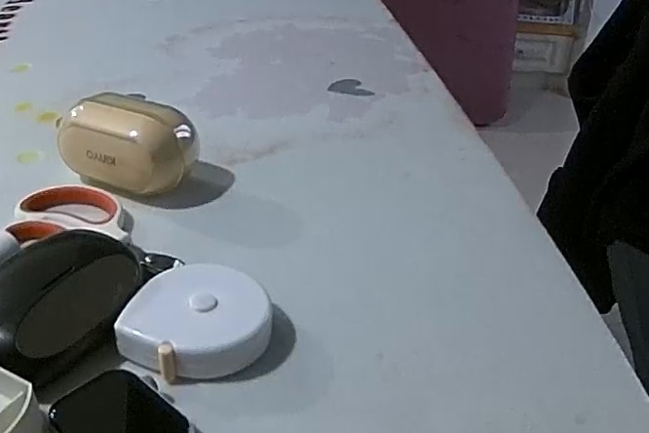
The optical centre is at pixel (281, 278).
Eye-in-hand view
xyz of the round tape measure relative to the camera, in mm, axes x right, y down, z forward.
-29, 17, 254
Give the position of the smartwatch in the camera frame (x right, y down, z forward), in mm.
-50, 47, 220
